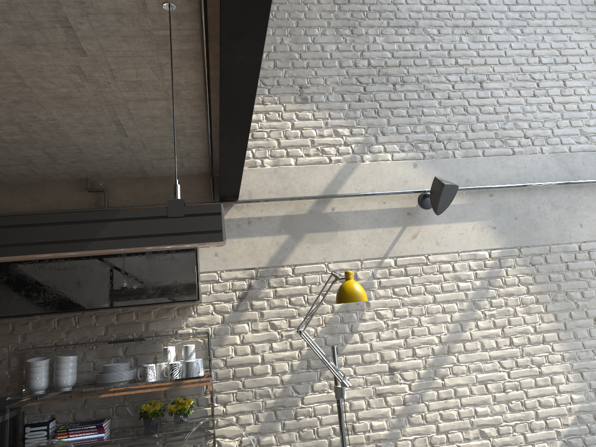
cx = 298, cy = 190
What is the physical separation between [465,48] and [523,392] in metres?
2.91

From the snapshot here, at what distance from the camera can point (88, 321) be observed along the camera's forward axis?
3623 mm

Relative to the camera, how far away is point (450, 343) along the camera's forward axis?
3.98m

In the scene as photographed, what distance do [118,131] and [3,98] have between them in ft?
2.16

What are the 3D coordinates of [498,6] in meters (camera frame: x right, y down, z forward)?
(1.86, -1.71, 4.78)

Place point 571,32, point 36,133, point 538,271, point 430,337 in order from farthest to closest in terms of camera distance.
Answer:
point 571,32 > point 538,271 > point 430,337 > point 36,133

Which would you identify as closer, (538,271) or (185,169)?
(185,169)

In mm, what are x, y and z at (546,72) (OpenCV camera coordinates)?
(2265, -1070, 4689)

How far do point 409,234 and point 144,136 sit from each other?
220 cm

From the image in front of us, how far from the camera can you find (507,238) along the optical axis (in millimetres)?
4244

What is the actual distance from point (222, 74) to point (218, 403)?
2.62 m

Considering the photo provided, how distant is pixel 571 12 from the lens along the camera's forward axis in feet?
16.1

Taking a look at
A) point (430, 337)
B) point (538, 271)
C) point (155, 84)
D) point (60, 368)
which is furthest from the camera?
point (538, 271)

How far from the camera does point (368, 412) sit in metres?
3.76

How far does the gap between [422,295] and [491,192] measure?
107cm

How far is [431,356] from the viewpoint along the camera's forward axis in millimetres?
3930

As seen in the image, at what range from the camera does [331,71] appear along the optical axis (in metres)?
4.36

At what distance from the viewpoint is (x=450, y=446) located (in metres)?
3.79

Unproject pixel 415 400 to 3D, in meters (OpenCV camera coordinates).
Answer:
(0.88, 1.56, 3.83)

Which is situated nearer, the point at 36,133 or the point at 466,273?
the point at 36,133

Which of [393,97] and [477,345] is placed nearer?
[477,345]

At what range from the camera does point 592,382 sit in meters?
4.07

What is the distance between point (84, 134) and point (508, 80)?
3.59 metres
